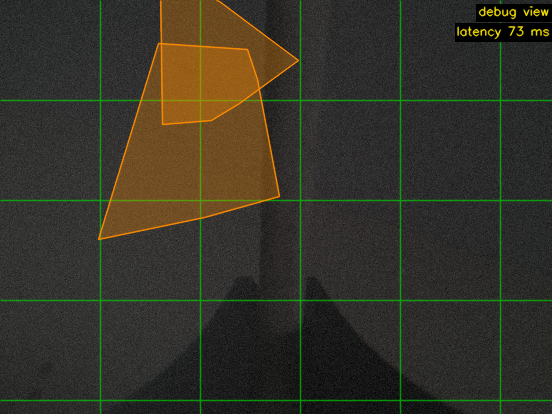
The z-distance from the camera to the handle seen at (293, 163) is 0.077 m.
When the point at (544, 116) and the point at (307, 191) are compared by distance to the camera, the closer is the point at (307, 191).
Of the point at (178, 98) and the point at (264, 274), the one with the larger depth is the point at (178, 98).
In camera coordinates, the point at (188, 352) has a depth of 0.079 m.
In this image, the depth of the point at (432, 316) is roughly 0.375 m.
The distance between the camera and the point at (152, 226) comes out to 0.455 m.
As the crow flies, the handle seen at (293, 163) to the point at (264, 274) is 0.025 m.
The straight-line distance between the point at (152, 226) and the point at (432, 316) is 0.290 m.
